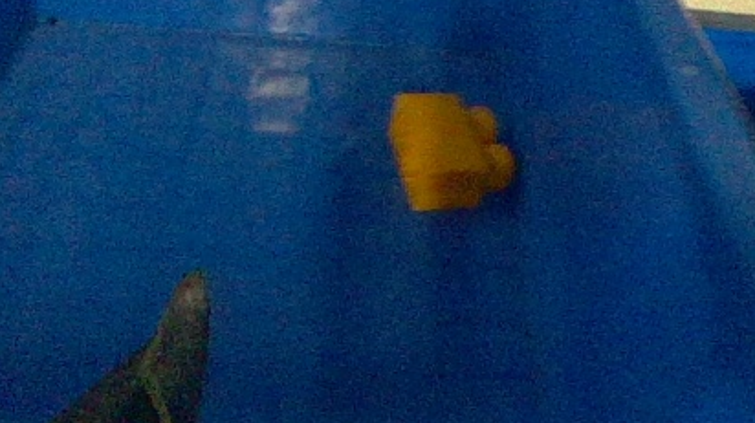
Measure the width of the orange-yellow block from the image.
around 6.1 centimetres

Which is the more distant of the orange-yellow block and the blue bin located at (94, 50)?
the blue bin

